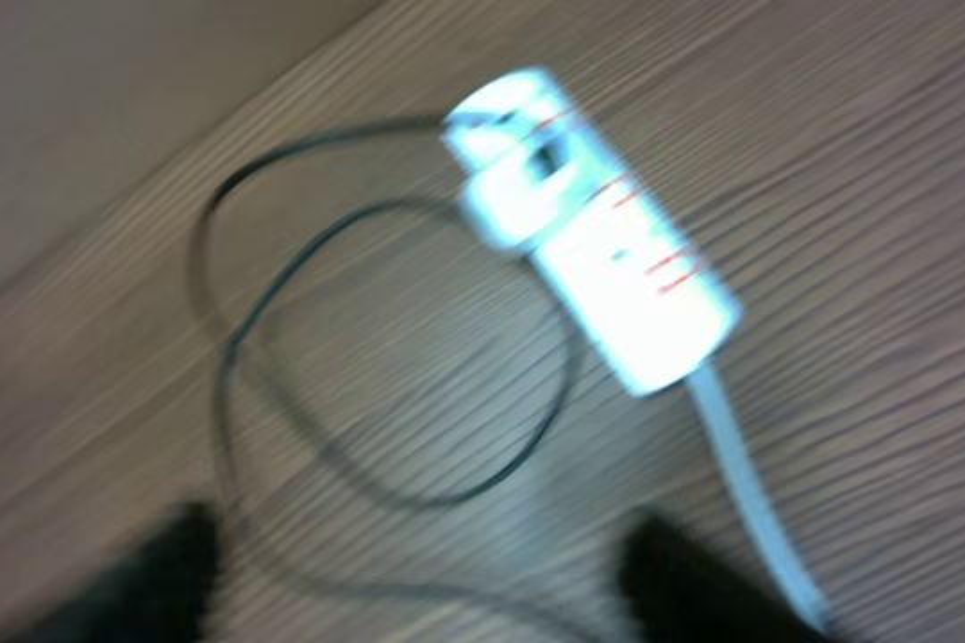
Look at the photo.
How far back from the lens is the white socket seen at (597,233)? Use centimeters.
Roughly 31.8 centimeters
Is the tool tip left of the white socket seen at (597,233)?
Yep
